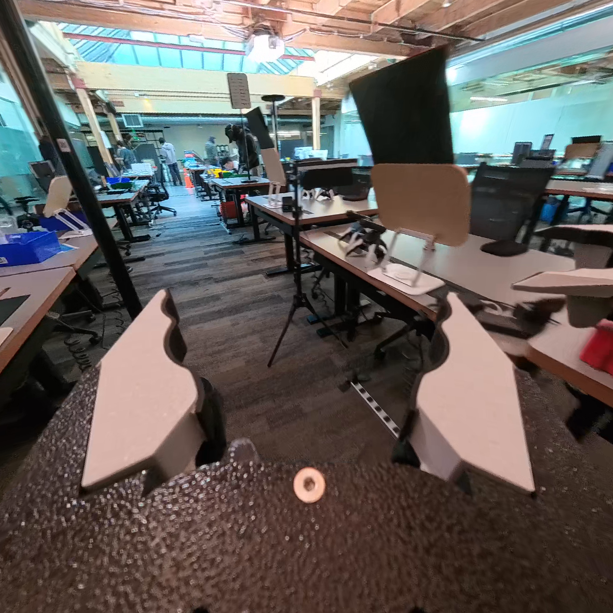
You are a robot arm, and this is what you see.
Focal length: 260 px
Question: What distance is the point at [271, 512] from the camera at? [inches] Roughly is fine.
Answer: It's roughly 2 inches from the lens.

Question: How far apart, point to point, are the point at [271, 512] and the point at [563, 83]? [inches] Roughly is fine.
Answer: Close to 318 inches.

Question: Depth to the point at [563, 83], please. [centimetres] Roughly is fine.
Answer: Around 488 centimetres.

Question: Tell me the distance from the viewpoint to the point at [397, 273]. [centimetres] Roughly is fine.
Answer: The camera is 95 centimetres from the point at [397, 273].

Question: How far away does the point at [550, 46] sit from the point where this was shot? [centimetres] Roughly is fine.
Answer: About 461 centimetres.

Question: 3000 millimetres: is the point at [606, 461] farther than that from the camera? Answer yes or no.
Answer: no

